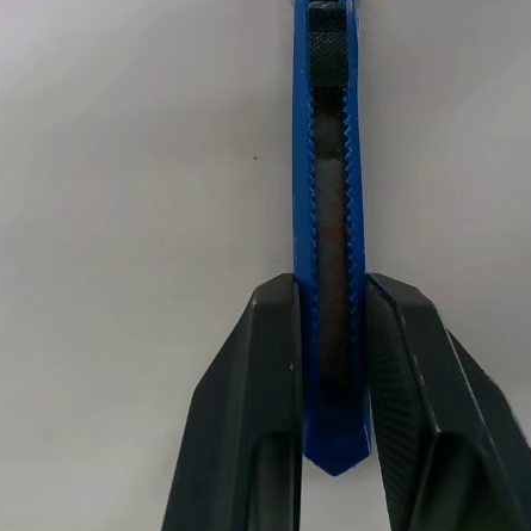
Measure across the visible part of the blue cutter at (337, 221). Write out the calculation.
Physical span ≈ 1.4 cm
Edge pixels: (292, 223), (363, 220)
Apparent span = sqrt((363 - 292)^2 + (223 - 220)^2) = 71 px
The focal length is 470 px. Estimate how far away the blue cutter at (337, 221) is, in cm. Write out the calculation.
Distance = focal length * physical span / apparent span = 470 * 1.4 / 71 = 9.3 cm
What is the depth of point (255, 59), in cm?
11.1
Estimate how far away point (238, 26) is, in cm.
11.2
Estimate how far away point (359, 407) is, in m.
0.090
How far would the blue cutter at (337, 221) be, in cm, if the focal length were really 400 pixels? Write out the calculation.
Distance = focal length * physical span / apparent span = 400 * 1.4 / 71 = 7.9 cm
